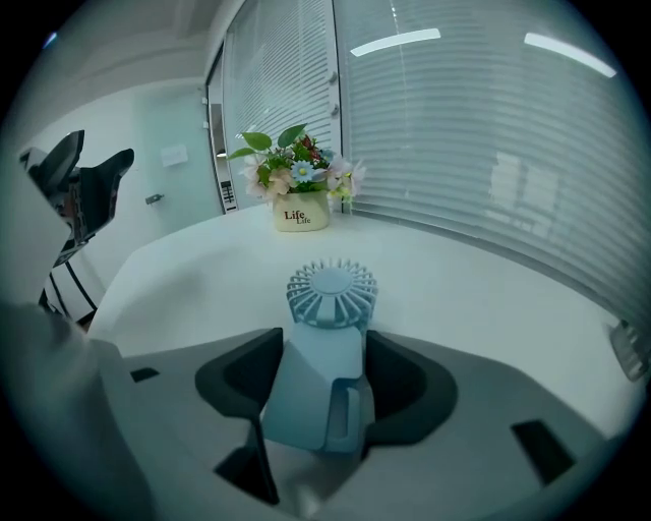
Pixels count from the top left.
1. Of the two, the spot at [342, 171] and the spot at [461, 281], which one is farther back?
The spot at [342, 171].
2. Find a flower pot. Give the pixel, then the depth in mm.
[301, 204], 277mm
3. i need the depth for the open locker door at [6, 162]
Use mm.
There isn't an open locker door in this view.
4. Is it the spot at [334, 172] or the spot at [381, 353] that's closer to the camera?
The spot at [381, 353].
